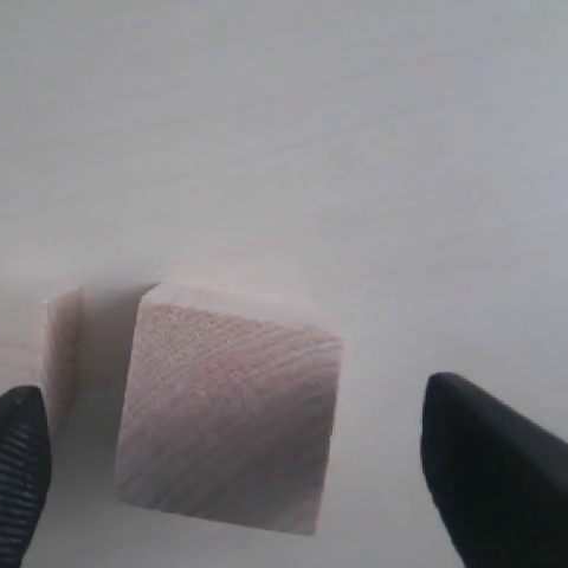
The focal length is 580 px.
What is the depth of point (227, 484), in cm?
13.7
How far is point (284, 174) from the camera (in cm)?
18.4
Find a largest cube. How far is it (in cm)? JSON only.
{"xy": [228, 413], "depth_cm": 13.6}
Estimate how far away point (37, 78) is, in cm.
18.3
